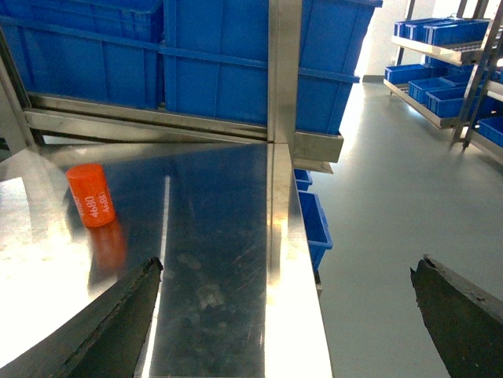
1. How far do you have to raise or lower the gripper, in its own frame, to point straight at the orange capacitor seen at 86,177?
The up/down move of the end effector in its own frame that lines it up with the orange capacitor seen at 86,177 is 0.122 m down.
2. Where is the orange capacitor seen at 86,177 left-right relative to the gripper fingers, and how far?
Centering the tool tip on the orange capacitor seen at 86,177 calls for a sideways translation of 0.242 m to the left.
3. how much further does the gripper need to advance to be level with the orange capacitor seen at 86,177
The approach depth from the fingertips to the orange capacitor seen at 86,177 is about 0.301 m.
